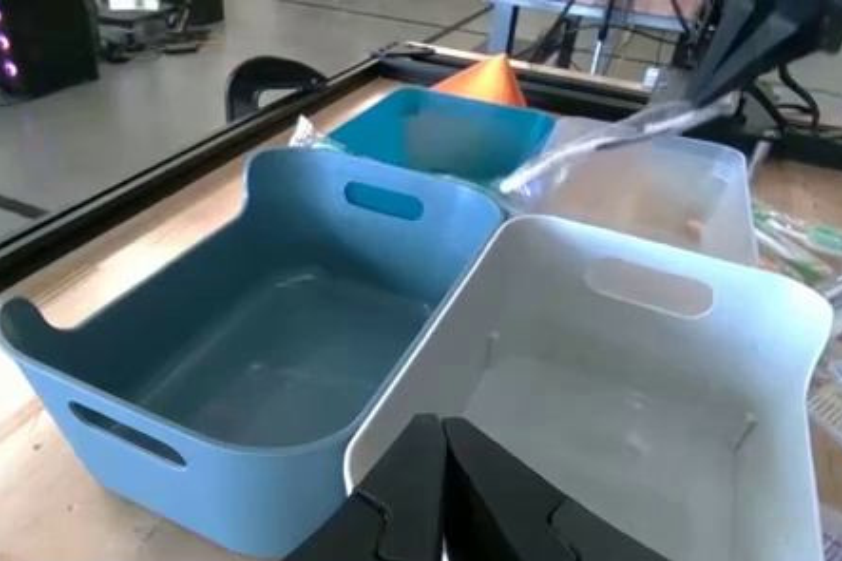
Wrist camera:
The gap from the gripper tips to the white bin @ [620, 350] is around 8.9 inches.
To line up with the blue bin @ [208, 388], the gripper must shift left.
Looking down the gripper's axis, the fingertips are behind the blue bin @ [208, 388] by 7.1 inches.
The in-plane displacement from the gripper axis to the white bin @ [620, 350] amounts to 4.3 inches to the right and 2.0 inches down.
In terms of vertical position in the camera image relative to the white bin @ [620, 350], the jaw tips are further down.
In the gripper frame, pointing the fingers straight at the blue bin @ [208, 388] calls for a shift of 3.8 inches to the left and 2.6 inches down.
